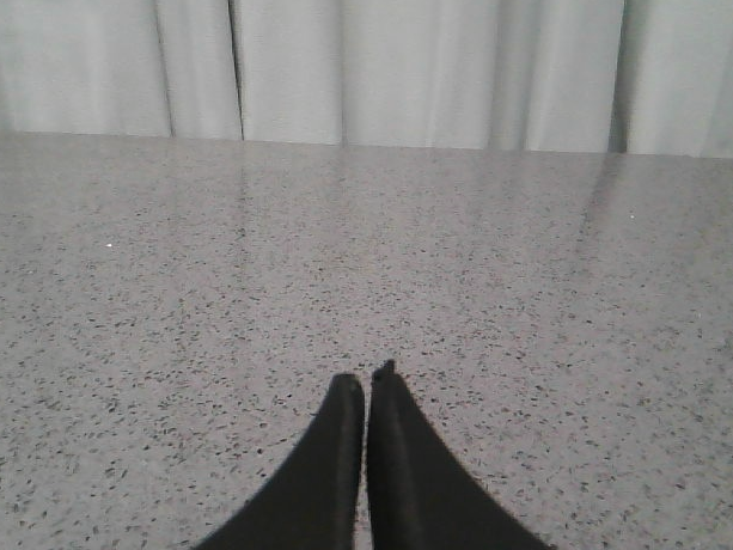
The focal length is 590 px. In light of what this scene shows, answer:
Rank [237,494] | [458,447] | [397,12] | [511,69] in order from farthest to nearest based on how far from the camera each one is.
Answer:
[511,69] → [397,12] → [458,447] → [237,494]

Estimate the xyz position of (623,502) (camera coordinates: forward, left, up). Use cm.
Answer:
(21.0, -8.9, -7.9)

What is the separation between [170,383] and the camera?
257mm

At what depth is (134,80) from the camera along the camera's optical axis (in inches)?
22.99

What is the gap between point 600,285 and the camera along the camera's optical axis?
35.8 centimetres

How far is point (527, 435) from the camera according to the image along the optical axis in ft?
0.777

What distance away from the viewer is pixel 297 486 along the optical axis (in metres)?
0.076

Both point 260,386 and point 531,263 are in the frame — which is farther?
point 531,263

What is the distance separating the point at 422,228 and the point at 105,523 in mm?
285

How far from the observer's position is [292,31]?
56.4 cm

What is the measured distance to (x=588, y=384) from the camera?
26.8cm

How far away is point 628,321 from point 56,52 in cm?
56.7

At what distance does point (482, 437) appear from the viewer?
9.26 inches

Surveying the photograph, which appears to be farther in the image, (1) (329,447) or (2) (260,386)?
(2) (260,386)

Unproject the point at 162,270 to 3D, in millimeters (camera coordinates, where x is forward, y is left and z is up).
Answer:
(348, 120, 3)

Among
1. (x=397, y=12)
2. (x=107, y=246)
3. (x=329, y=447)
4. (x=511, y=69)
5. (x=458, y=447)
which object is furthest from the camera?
(x=511, y=69)

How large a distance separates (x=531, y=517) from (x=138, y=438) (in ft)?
0.475

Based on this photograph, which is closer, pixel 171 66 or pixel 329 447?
pixel 329 447

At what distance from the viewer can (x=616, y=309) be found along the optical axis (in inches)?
13.05

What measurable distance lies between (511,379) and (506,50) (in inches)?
17.36

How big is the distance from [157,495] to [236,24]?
1.581 feet

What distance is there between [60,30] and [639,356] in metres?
0.579

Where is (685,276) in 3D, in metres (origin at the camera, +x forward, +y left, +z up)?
(0.373, -0.200, -0.001)
